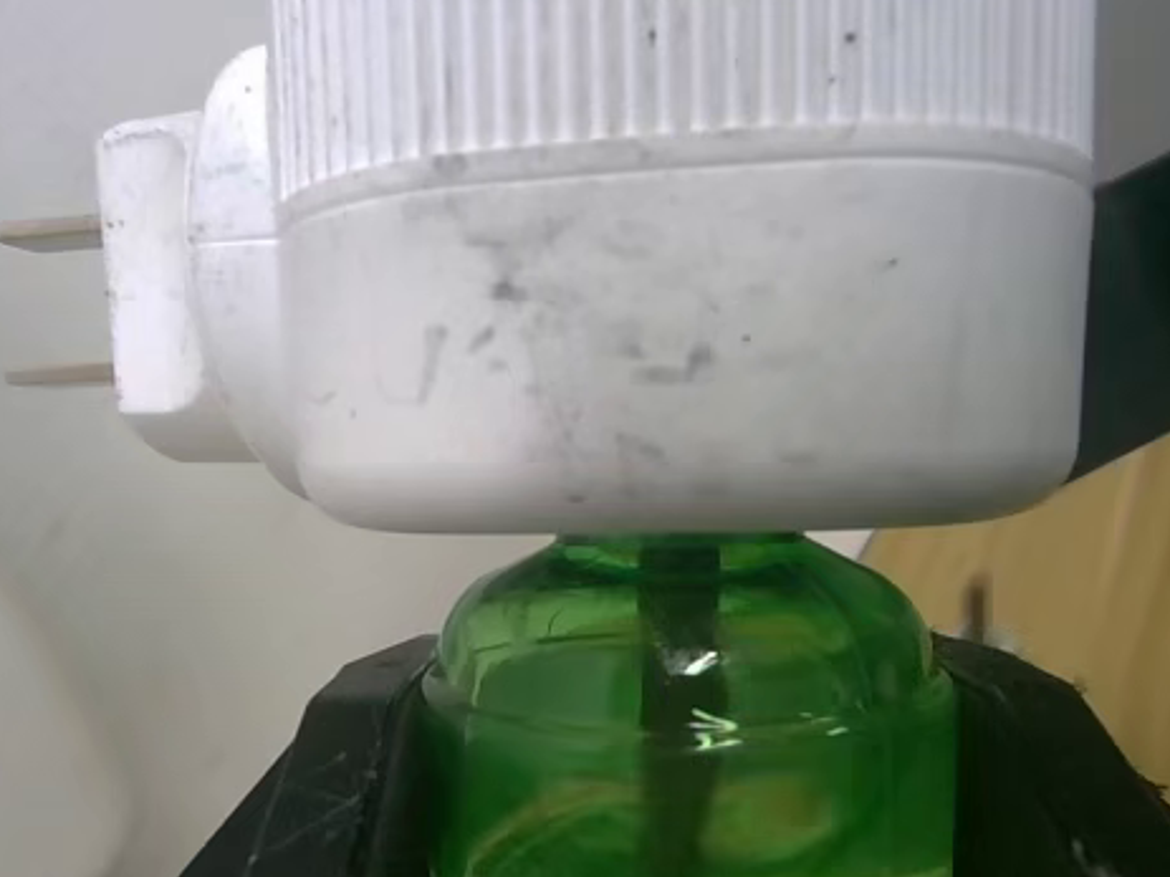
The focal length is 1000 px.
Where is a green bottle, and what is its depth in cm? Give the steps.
Position in the image: (693, 734)
Edge pixels: (438, 815), (951, 815)
Apparent size = 951 - 438 = 513 px
Physical size ≈ 3.7 cm
Depth = focal length × physical size / apparent size = 1000 × 3.7 / 513 = 7.2 cm
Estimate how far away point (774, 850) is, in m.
0.068
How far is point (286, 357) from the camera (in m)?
0.065
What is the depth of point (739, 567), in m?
0.070
